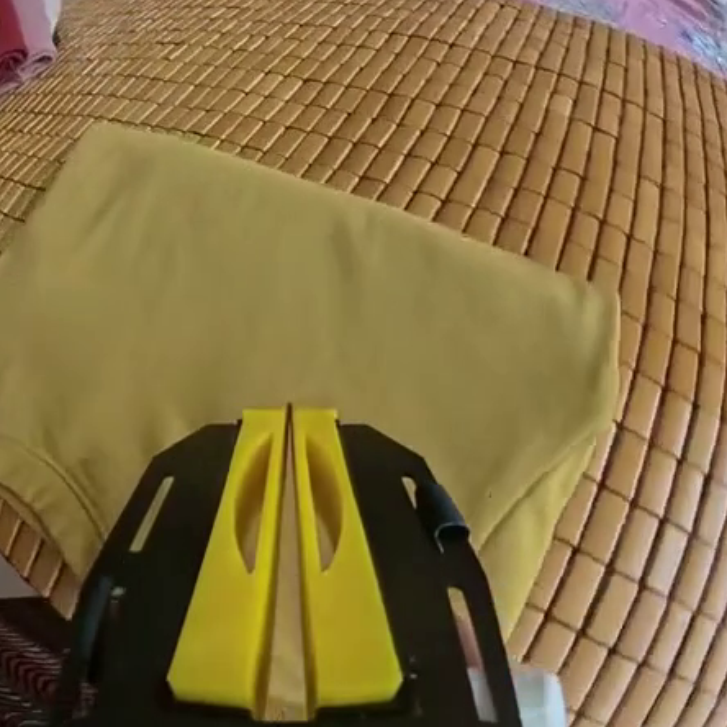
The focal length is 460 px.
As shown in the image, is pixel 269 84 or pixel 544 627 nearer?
pixel 544 627

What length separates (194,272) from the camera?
312 mm

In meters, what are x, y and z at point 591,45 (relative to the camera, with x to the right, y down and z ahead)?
(0.303, -0.397, 0.473)

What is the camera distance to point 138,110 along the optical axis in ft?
1.461

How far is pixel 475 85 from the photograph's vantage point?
428 mm

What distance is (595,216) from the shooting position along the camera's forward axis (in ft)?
1.139

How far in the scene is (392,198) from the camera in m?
0.357

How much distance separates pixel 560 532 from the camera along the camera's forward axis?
24.9cm

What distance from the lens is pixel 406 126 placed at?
15.71 inches

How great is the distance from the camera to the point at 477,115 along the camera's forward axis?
0.402 meters

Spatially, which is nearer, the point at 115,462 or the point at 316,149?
the point at 115,462

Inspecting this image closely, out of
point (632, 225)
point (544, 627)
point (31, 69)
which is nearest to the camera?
point (544, 627)

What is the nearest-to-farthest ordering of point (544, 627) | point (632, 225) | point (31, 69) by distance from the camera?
point (544, 627) → point (632, 225) → point (31, 69)

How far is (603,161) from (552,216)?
10.1cm

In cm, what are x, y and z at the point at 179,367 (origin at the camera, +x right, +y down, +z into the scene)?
(-12.0, 0.2, 28.3)

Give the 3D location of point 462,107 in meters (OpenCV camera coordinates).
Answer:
(0.103, -0.246, 0.410)

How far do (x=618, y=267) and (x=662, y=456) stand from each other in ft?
0.466

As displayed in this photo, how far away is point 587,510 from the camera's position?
0.254m

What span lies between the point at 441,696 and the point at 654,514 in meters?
0.265

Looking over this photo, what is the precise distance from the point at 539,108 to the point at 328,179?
0.228 m

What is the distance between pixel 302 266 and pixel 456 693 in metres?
0.282

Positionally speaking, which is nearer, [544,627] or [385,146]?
[544,627]

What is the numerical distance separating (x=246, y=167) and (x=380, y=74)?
0.686ft
